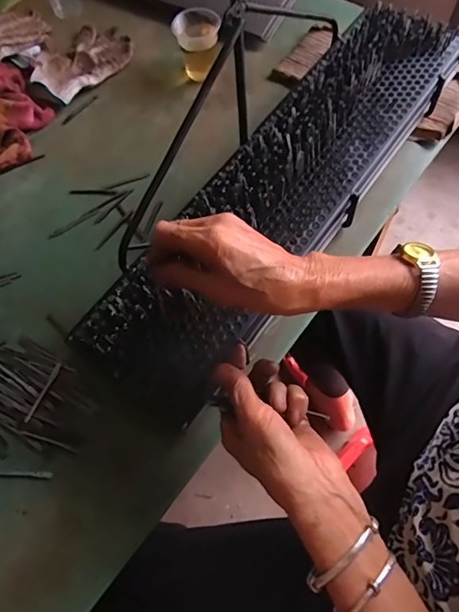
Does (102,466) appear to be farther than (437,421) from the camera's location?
No

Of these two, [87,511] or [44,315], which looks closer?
[87,511]

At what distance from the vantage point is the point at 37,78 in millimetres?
654

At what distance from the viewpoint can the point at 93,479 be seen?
435mm

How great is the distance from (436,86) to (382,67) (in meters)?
0.073

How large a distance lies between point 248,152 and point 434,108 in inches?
11.84

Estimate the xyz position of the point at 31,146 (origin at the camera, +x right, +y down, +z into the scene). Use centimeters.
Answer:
(-28.3, -22.8, 63.6)

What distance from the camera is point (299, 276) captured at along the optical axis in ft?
1.103

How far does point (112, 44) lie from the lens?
0.710m

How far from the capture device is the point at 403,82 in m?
0.559

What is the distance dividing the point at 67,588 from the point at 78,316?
0.271m

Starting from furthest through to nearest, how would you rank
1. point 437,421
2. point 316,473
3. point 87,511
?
1. point 437,421
2. point 87,511
3. point 316,473

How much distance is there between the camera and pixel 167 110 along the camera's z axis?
66.1 centimetres

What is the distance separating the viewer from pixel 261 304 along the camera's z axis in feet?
1.102

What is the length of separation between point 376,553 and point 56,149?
61.5 centimetres

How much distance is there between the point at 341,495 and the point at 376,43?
1.788 feet

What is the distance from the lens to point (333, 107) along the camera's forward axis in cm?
52.1

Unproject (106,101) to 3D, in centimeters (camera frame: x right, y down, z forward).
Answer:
(-18.6, -30.8, 66.9)

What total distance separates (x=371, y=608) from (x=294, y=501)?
0.074m

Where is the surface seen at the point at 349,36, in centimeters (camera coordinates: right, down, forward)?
(15.9, -35.5, 58.7)

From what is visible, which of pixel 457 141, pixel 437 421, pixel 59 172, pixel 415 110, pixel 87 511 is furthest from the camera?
pixel 457 141

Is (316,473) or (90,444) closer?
(316,473)

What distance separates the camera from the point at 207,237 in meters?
0.319
